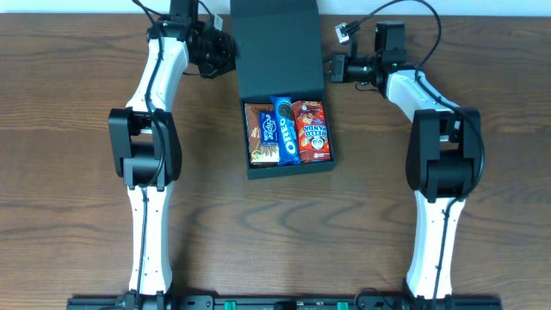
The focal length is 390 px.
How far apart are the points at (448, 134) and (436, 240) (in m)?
0.170
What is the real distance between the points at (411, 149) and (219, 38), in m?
0.489
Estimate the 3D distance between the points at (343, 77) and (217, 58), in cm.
27.8
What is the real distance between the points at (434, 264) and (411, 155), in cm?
18.7
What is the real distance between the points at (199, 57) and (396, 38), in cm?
40.7
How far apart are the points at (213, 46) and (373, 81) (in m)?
0.349
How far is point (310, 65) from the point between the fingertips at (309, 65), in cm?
0.5
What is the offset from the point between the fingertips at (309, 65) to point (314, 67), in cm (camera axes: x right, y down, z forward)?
1.1, 0.6, -1.1
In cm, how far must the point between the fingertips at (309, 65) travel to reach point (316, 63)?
2.1
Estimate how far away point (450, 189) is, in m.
0.603
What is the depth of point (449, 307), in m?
0.674
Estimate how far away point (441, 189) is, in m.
0.600
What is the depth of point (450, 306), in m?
0.673
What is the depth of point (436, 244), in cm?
63.2
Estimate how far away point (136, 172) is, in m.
0.627
